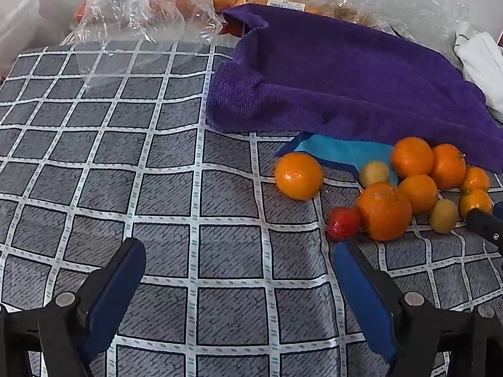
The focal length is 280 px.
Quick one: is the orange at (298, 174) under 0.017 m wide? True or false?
false

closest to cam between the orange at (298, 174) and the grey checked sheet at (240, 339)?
the grey checked sheet

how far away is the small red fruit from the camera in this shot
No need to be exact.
0.16 m

